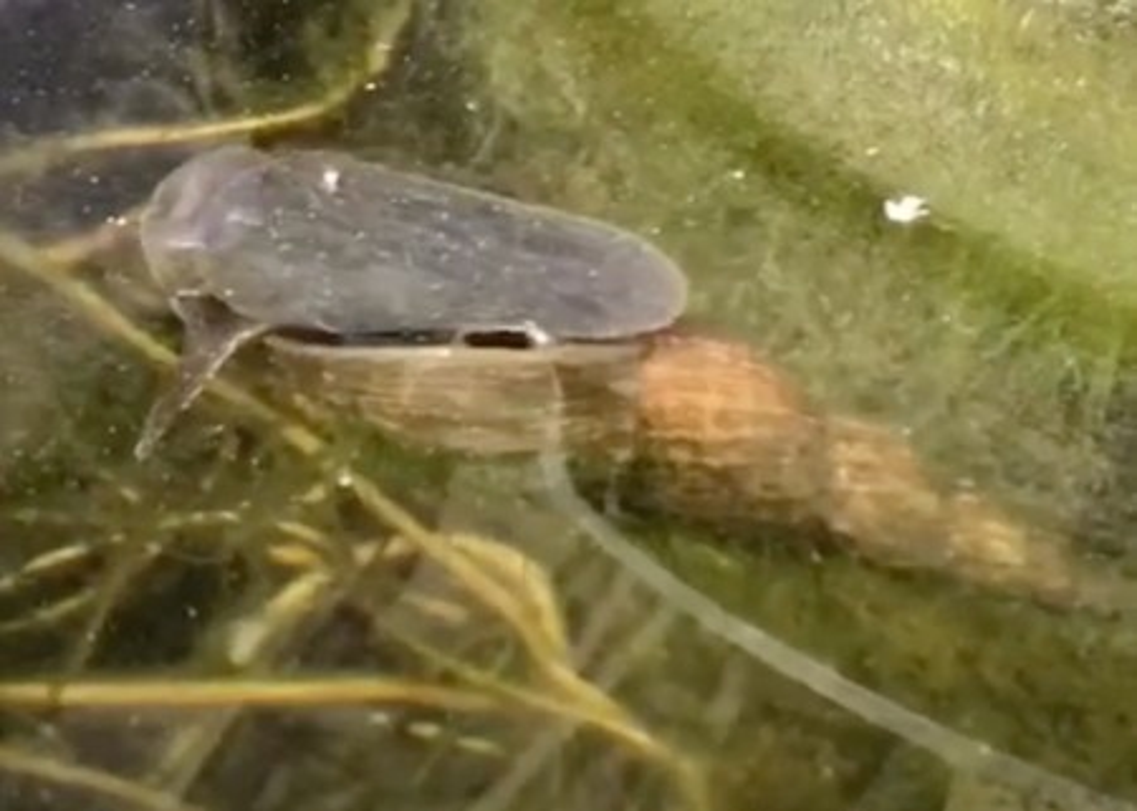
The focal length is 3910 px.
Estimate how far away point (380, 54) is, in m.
0.17
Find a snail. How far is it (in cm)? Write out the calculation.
Location: (516, 329)
Endpoints: (152, 208), (1070, 557)
Span in pixels = √((1070 − 152)² + (557 − 208)²) = 982 px
Real span ≈ 4.0 cm
Distance from the camera = focal length × real span ÷ span in pixels = 3910 × 4.0 ÷ 982 = 15.9 cm
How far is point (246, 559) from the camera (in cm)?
15.5
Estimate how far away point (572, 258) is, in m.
0.16
